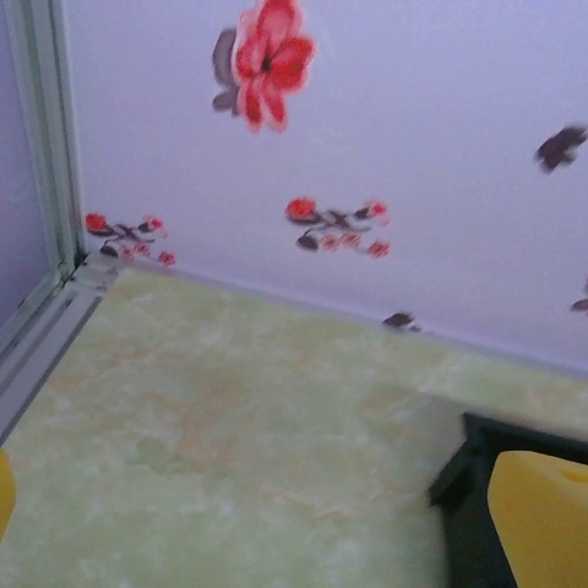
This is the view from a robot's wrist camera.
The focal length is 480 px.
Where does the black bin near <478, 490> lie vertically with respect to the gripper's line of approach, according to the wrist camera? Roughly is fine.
20 cm down

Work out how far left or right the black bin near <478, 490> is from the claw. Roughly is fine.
15 cm right

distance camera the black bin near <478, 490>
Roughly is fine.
32 cm

